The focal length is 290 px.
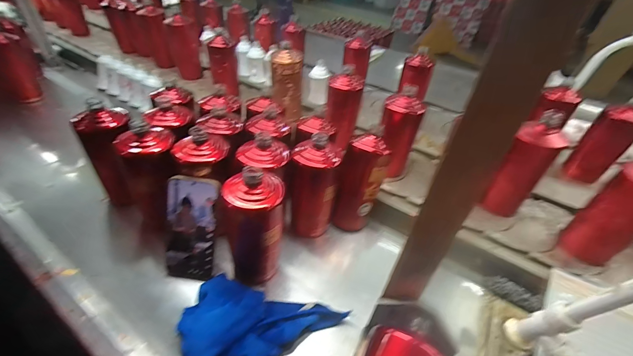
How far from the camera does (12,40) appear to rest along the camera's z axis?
0.66 meters

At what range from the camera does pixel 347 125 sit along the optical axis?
2.175ft

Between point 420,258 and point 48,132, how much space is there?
3.331ft

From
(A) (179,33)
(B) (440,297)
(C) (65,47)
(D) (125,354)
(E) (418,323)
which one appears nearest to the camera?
(E) (418,323)

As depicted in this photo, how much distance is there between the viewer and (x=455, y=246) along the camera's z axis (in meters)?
0.53

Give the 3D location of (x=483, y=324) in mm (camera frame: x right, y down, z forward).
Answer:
(253, 222, 439)

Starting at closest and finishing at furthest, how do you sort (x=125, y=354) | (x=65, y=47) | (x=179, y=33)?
(x=125, y=354) → (x=179, y=33) → (x=65, y=47)

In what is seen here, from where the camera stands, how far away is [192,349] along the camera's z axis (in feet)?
1.12

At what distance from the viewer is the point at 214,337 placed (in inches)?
13.77

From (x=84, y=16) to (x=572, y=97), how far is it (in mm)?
1452

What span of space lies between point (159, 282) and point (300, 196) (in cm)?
25.0

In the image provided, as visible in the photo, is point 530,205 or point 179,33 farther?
point 179,33

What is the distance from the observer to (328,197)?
1.607ft

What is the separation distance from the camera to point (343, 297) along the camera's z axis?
467 millimetres

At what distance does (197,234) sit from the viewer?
43.1 centimetres

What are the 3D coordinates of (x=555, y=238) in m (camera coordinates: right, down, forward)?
(0.446, 0.113, 0.539)

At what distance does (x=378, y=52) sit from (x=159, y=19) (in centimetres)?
80.7

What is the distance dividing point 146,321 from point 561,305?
54.0cm

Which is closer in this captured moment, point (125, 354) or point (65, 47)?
point (125, 354)

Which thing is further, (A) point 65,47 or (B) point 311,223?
(A) point 65,47

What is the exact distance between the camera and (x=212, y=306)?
14.87 inches

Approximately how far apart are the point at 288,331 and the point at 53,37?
107.4cm

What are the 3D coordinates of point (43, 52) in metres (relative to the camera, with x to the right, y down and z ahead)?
(-0.738, -0.338, 0.780)
